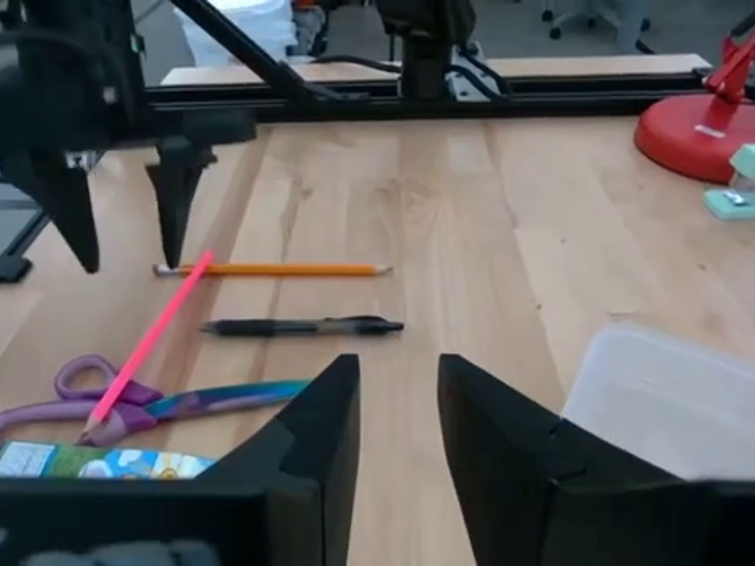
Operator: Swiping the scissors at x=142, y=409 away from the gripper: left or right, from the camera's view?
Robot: Left
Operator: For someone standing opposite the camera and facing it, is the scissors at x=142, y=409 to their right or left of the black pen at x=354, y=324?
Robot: Right
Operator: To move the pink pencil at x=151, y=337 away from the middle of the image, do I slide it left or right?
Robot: Left
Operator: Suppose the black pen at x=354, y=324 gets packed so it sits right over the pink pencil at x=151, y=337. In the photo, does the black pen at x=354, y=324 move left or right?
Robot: Left
